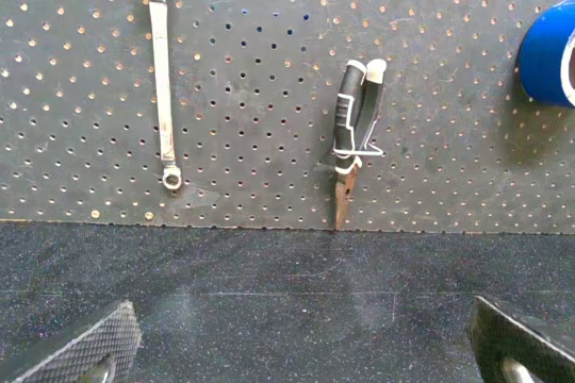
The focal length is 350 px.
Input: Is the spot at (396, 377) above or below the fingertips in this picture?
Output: below
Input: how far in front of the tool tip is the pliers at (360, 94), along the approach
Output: approximately 25.3 cm
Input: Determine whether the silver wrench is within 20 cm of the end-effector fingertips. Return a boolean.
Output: false
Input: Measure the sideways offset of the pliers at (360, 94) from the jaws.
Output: right by 4.2 cm
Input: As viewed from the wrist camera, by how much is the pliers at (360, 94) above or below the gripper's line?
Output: up by 1.4 cm
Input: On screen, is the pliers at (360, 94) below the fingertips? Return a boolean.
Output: false
